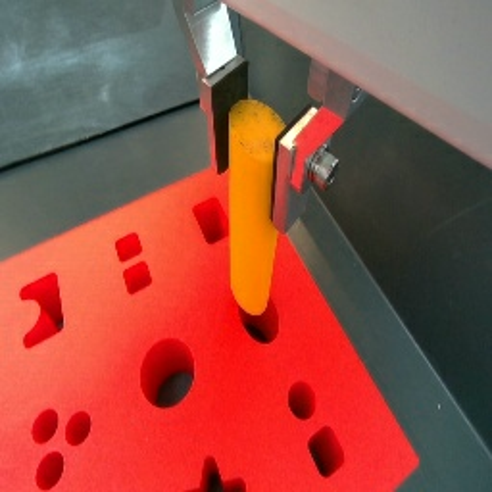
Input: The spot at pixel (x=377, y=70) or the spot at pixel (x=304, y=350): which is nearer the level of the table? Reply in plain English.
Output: Of the spot at pixel (x=377, y=70) and the spot at pixel (x=304, y=350), the spot at pixel (x=304, y=350) is lower.
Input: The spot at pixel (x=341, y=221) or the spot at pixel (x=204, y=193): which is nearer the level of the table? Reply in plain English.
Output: The one that's lower is the spot at pixel (x=341, y=221).
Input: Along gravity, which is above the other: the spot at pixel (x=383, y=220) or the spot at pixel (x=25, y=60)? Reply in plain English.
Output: Of the spot at pixel (x=383, y=220) and the spot at pixel (x=25, y=60), the spot at pixel (x=25, y=60) is higher.
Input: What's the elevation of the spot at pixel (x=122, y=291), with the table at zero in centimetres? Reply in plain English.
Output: The spot at pixel (x=122, y=291) is 4.9 centimetres above the table.
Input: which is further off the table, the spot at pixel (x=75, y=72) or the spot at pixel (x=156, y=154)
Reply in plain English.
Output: The one that's higher is the spot at pixel (x=75, y=72).
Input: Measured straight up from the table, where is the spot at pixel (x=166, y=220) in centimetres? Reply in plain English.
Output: Relative to the table, the height of the spot at pixel (x=166, y=220) is 4.8 centimetres.
